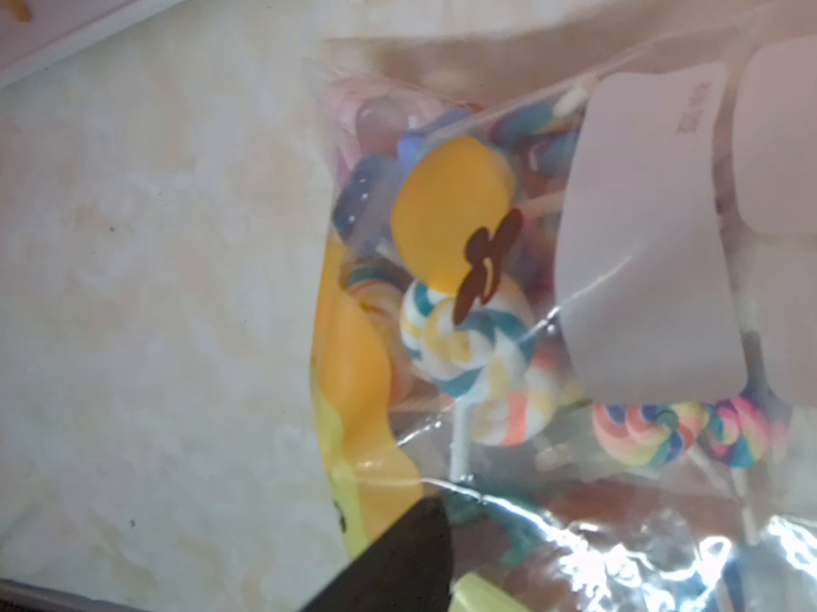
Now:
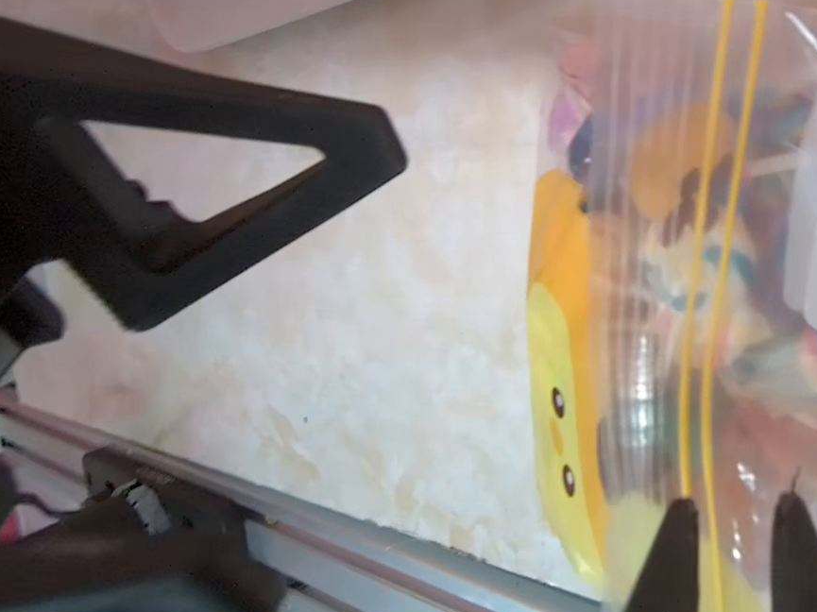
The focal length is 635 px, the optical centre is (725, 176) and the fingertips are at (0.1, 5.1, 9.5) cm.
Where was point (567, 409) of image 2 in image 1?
[349, 520]
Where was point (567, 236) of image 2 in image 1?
[336, 313]
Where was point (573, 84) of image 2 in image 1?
[343, 126]
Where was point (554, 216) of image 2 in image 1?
[327, 287]
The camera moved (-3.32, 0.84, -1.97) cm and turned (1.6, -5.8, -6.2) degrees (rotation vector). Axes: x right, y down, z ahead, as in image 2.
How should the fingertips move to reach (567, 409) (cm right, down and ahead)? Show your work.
Same point in image 1: (349, 520)
Lens distortion: small
With the camera's turn undone = (349, 520) rotated by (-1.6, 5.8, 6.2) degrees = (393, 486)
Disparity in x = 393 − 567 = -174 px
Pixels from centre = 393 − 725 = -332 px
Depth = (focal length × move right − pixels from centre × move ahead) / disparity = (635 × (-3.32) − (-332) × (-1.97)) / (-174) = (-2108.2 − 654.04) / (-174) = -2762.24 / (-174) = 15.9 cm
Right of the camera ≈ -4.0 cm
Down from the camera ≈ 5.5 cm
Offset = (right, down, depth) − fingertips = (-4.0, 5.5, 15.9) − (0.1, 5.1, 9.5) = (-4.1, 0.4, 6.4) cm
Between the fingers? no
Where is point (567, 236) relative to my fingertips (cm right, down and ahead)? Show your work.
Same point in image 1: (336, 313)
Lens distortion: small
With the camera's turn undone = (336, 313) rotated by (-1.6, 5.8, 6.2) degrees = (405, 286)
Disparity in x = 405 − 567 = -162 px
Pixels from centre = 405 − 725 = -320 px
Depth = (focal length × move right − pixels from centre × move ahead) / disparity = (635 × (-3.32) − (-320) × (-1.97)) / (-162) = (-2108.2 − 630.4) / (-162) = -2738.6 / (-162) = 16.9 cm
Right of the camera = (x − centre x) × depth / focal length = (567 − 725) × 16.9 / 635 = -4.2 cm
Down from the camera = (y − centre y) × depth / focal length = (236 − 176) × 16.9 / 635 = 1.6 cm
Offset = (right, down, depth) − fingertips = (-4.2, 1.6, 16.9) − (0.1, 5.1, 9.5) = (-4.3, -3.5, 7.4) cm
Between the fingers? no
